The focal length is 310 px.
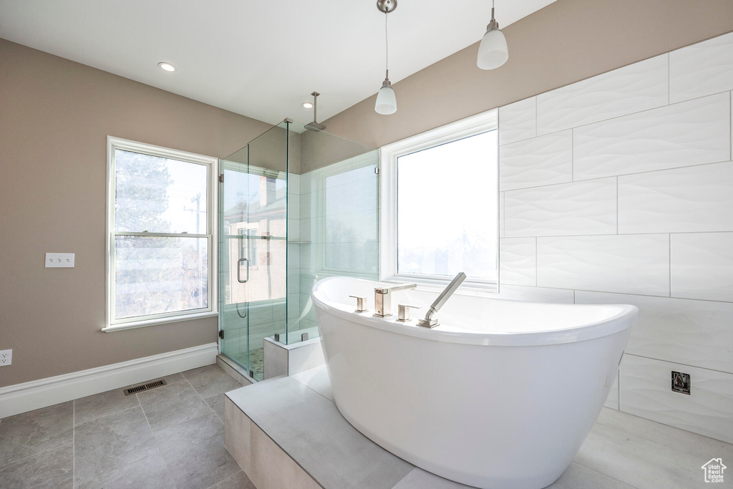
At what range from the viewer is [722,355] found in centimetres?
130

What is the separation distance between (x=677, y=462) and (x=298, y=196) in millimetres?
2272

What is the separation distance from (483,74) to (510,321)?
1641 millimetres

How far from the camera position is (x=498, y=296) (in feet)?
6.65

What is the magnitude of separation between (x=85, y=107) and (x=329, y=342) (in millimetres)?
2637

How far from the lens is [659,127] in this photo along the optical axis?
4.78 ft

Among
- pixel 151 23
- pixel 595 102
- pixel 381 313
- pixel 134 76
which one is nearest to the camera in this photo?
pixel 381 313

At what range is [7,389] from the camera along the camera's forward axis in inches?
79.5

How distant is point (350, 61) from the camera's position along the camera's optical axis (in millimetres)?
2375

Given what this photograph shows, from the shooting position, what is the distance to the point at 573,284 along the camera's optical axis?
66.9 inches

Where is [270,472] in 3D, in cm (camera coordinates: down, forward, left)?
(99, 133, 42)

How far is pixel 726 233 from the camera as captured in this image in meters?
1.30

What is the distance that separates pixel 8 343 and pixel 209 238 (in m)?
1.47

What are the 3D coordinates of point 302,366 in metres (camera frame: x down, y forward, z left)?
(0.82, 2.08, 0.43)

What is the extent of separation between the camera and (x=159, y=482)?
145 centimetres

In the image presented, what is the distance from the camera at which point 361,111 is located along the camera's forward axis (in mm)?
3014

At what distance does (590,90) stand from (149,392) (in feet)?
11.7

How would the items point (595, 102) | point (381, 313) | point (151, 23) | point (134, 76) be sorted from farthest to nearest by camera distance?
point (134, 76), point (151, 23), point (595, 102), point (381, 313)

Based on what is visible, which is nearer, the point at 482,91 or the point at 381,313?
the point at 381,313

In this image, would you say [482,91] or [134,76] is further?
[134,76]

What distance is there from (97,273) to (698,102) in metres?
3.82

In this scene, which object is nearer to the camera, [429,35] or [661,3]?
[661,3]

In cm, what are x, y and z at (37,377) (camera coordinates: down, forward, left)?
(93, 214, 229)
